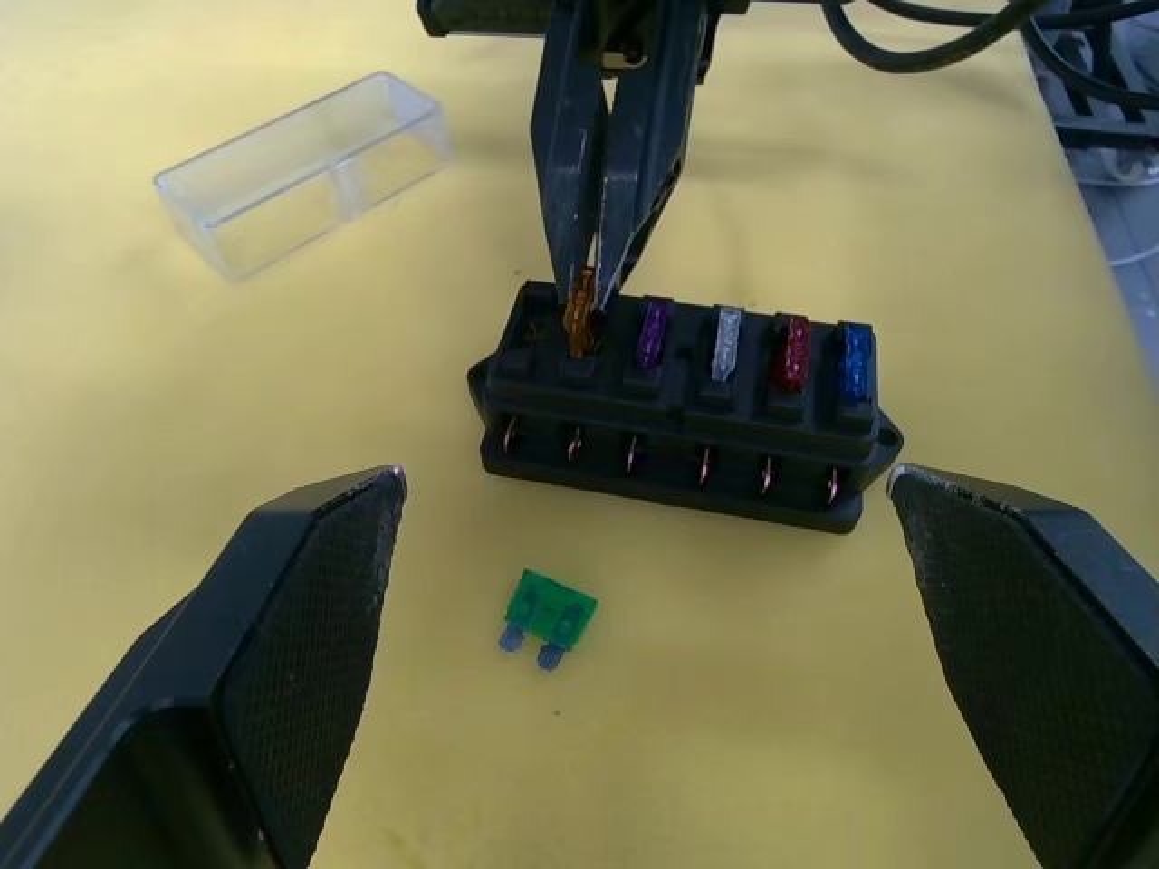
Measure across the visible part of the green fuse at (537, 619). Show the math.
Real span ≈ 1.7 cm
Edge pixels: (510, 607), (579, 638)
Span in the image = √((579 − 510)² + (638 − 607)²) = 76 px
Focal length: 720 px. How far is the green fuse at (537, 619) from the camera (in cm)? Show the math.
Depth = focal length × real span ÷ span in the image = 720 × 1.7 ÷ 76 = 16.1 cm
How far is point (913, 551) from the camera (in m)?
0.100
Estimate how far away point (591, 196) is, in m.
0.162
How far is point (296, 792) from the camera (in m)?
0.068
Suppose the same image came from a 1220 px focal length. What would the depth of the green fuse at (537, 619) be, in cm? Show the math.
Depth = focal length × real span ÷ span in the image = 1220 × 1.7 ÷ 76 = 27.3 cm
